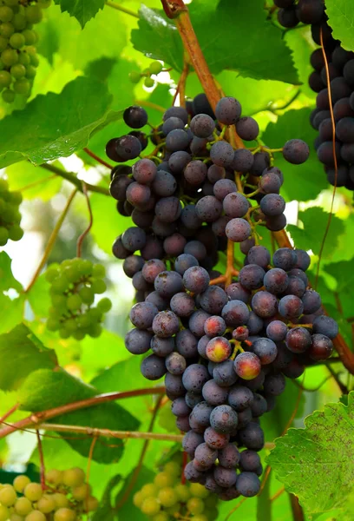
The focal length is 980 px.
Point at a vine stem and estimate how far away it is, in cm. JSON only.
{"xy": [109, 433], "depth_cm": 70.6}
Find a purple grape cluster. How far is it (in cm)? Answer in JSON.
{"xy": [197, 306], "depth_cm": 59.4}
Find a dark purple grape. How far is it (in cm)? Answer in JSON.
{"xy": [223, 419], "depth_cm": 56.0}
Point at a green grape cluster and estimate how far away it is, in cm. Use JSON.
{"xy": [175, 497], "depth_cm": 69.0}
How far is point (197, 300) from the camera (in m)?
0.59
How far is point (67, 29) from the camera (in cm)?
83.8
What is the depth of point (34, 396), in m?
0.72
